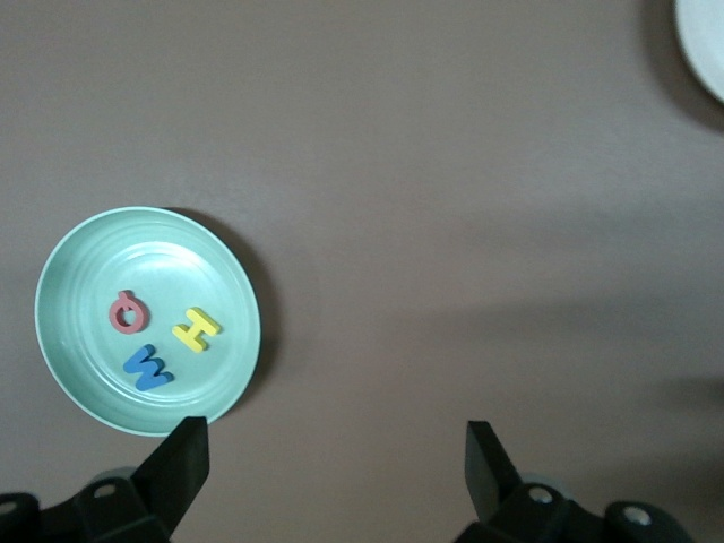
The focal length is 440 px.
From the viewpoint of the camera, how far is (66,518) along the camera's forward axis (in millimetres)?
100

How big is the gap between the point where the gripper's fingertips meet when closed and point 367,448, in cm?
25.2

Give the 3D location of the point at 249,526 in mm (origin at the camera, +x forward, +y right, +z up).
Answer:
(417, -111, -240)

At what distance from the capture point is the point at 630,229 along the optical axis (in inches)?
14.05

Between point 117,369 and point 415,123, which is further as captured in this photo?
point 117,369

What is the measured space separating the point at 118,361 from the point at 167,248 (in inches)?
4.61

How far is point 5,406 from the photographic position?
41.8cm

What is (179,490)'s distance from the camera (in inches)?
5.01

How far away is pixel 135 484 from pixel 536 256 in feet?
1.09

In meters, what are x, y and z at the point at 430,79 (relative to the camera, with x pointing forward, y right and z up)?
(0.352, 0.052, 0.159)

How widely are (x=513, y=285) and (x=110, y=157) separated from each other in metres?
0.36

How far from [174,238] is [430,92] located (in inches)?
9.71

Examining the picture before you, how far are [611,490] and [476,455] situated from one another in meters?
0.34

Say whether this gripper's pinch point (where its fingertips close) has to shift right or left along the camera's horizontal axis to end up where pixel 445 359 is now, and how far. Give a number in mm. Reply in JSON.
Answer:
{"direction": "right", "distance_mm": 80}

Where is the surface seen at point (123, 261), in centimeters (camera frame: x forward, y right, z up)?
(38.5, -21.4, 1.3)

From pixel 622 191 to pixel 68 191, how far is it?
47.4 centimetres

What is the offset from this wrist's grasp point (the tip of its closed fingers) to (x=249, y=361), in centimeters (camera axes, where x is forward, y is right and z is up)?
(20.7, -8.8, -1.0)

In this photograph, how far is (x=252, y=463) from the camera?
40.8 centimetres

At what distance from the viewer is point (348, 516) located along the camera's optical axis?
40.8 centimetres

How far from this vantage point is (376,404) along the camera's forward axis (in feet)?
1.28

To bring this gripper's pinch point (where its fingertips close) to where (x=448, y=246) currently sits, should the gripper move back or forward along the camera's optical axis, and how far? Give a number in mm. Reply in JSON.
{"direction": "forward", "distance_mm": 205}

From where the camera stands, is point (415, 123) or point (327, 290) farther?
point (327, 290)

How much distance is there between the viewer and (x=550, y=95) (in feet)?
1.14

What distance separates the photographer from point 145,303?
389mm
